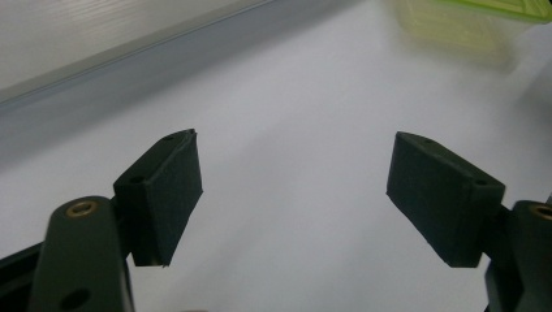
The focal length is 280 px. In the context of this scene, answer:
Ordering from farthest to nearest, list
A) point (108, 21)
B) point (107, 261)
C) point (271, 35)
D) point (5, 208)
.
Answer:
1. point (271, 35)
2. point (108, 21)
3. point (5, 208)
4. point (107, 261)

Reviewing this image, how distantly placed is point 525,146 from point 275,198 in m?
0.252

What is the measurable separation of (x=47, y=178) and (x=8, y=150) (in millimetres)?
31

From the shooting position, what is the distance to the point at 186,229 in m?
0.173

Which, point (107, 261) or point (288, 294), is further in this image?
point (288, 294)

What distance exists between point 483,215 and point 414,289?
137mm

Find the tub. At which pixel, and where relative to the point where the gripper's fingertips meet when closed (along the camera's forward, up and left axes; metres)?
[469,20], offset (0.235, 0.162, -0.232)

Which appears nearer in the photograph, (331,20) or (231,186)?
(231,186)

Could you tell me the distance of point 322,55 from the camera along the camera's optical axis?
0.868 feet

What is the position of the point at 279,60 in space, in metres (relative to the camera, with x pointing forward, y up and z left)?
(0.251, 0.085, -0.003)

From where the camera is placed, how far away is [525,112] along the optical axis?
29.0 cm

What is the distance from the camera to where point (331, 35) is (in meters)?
0.279

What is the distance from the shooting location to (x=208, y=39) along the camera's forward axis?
244mm

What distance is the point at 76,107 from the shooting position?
0.193 metres

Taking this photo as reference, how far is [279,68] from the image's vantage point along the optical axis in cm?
24.7

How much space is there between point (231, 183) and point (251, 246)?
4.4 cm

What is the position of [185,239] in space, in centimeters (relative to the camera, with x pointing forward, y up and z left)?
(17.0, -5.1, 5.5)

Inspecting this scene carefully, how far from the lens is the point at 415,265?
19.3 cm
